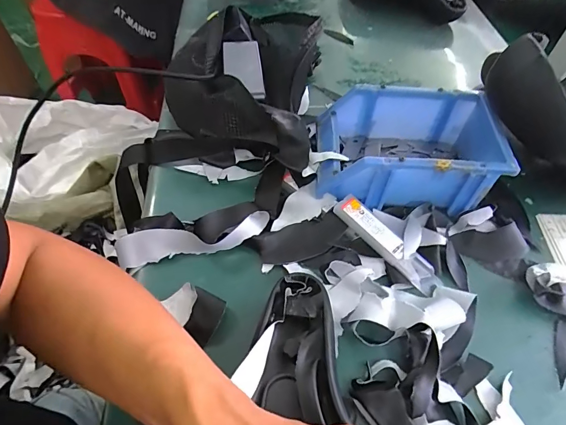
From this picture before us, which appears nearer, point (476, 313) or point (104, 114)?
point (476, 313)

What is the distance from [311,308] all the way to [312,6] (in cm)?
63.2

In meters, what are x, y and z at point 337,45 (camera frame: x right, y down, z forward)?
(0.089, -0.274, 0.607)

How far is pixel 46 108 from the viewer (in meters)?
1.28

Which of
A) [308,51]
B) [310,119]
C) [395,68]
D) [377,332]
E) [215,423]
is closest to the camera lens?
[215,423]

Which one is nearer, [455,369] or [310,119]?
[455,369]

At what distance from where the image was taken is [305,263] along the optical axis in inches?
14.13

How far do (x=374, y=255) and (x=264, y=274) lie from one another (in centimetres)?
10.9

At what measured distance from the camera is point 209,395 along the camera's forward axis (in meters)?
0.19

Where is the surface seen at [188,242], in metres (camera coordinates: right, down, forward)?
(-0.091, 0.029, 0.354)

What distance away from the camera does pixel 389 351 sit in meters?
0.30

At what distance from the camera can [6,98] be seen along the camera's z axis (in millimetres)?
1245

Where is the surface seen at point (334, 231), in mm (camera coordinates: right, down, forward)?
(52, 19, 370)

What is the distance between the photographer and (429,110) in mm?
422

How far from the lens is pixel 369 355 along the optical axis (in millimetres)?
308

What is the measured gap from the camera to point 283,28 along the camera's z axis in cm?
57.9

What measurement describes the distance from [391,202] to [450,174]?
0.209ft

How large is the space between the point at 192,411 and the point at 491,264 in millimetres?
313

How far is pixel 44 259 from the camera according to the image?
24.5cm

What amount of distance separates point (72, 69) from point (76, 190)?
68.5cm

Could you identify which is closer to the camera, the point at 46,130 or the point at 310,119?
the point at 310,119

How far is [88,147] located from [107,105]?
0.38 metres

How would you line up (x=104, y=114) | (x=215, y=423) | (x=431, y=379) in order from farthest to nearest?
(x=104, y=114) → (x=431, y=379) → (x=215, y=423)
